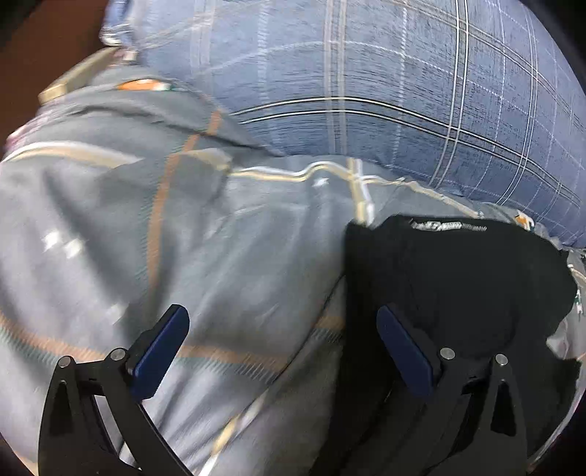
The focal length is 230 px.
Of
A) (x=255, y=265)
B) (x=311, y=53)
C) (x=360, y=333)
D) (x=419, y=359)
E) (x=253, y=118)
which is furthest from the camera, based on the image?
(x=253, y=118)

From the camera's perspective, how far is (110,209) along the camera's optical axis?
13.7 centimetres

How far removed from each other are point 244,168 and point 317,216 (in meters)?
0.101

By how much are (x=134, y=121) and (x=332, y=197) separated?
0.674 ft

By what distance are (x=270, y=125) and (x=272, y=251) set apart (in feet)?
0.592

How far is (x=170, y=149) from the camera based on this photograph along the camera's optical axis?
6.85 inches

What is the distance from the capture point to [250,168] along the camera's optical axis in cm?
23.3

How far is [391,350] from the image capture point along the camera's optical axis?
0.287 ft

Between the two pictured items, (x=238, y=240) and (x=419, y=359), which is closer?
(x=419, y=359)

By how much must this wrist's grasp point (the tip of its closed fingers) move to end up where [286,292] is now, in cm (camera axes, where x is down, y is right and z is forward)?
(0.0, 0.3, 1.9)

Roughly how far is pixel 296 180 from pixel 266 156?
5.5 centimetres

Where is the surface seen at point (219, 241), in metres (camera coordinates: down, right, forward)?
(0.001, -0.054, 0.192)

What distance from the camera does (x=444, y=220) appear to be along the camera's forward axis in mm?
189

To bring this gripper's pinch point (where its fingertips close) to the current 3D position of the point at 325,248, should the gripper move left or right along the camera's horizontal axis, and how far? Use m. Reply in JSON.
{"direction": "right", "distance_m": 0.032}

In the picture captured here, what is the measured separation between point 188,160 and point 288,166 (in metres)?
0.108

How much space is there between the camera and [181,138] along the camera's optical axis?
0.184 metres

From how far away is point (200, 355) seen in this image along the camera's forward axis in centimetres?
12.6

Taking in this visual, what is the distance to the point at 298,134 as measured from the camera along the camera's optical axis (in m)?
0.267

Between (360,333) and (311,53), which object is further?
(311,53)

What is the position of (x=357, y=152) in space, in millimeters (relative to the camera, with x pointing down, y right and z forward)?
(-115, 98, 268)

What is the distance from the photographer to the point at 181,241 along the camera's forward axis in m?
0.189

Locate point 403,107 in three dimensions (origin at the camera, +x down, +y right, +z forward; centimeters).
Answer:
(-15.9, 14.4, 20.6)

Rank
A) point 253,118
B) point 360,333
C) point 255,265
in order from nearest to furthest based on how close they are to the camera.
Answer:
point 360,333 < point 255,265 < point 253,118

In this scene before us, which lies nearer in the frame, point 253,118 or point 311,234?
point 311,234

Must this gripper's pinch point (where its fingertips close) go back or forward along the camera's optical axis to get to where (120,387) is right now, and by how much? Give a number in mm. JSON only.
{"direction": "back", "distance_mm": 84}

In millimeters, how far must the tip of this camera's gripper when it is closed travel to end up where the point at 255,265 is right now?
44

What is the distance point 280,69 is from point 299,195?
0.504 ft
